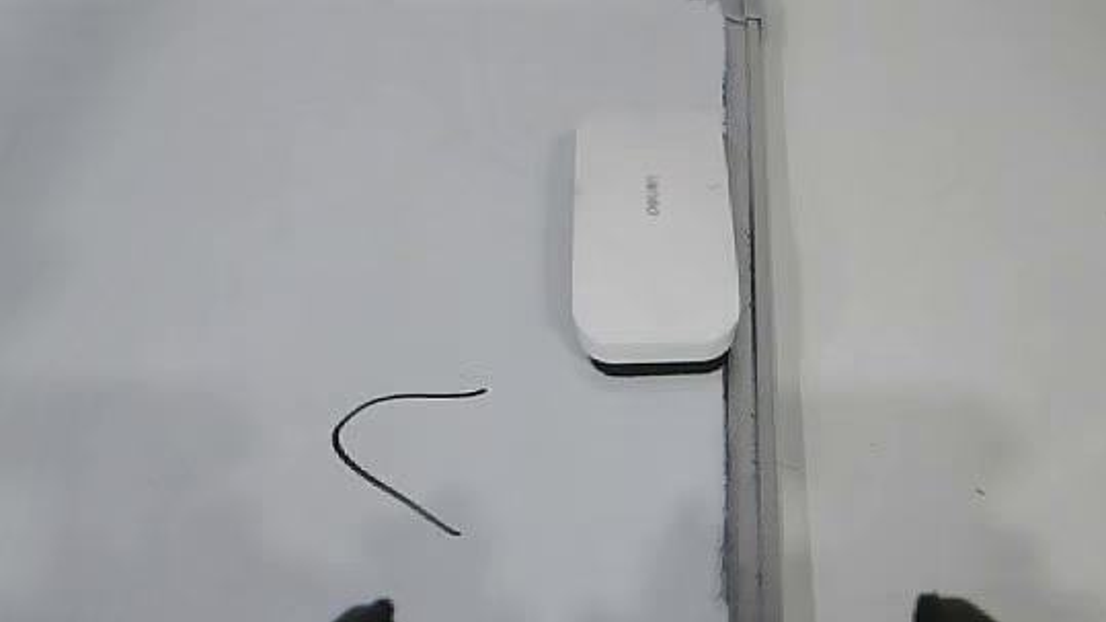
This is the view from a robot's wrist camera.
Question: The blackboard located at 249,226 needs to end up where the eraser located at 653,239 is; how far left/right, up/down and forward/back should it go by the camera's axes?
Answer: Right: 16.8 centimeters / down: 0.8 centimeters / back: 1.8 centimeters.

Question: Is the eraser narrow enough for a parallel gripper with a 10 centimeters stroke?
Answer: Yep.

